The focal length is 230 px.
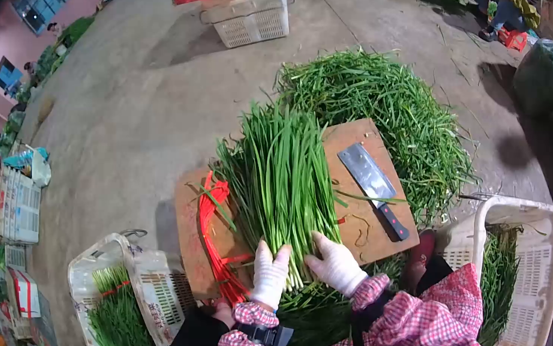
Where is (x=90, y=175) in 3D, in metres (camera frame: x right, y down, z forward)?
(-1.065, -0.005, 1.000)

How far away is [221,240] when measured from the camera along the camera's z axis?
575mm

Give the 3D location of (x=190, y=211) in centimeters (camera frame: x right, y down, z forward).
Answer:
(-24.6, 10.5, 62.1)

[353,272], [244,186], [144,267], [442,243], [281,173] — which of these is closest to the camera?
[353,272]

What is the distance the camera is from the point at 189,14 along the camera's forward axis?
1639 millimetres

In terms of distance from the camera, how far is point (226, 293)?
0.508m

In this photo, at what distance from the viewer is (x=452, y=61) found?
969 mm

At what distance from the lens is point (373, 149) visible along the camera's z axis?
0.574 m

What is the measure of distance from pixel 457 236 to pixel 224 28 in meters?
1.440

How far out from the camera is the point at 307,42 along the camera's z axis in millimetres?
1187

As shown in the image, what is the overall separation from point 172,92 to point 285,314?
128.9cm

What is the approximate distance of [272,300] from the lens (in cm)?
35.7

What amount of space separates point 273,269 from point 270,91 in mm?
892

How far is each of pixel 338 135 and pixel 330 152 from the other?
5.7 centimetres

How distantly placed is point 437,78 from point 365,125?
2.616 ft

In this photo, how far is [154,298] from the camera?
1.856ft

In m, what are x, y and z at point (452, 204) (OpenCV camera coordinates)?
(0.705, 0.120, 0.728)

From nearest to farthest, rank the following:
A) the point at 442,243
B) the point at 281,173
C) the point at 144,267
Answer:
the point at 281,173, the point at 442,243, the point at 144,267

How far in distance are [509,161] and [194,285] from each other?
1431mm

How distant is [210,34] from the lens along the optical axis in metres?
1.345

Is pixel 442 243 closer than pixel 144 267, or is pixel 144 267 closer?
pixel 442 243

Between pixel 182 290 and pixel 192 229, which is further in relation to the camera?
pixel 182 290

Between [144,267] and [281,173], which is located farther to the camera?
[144,267]
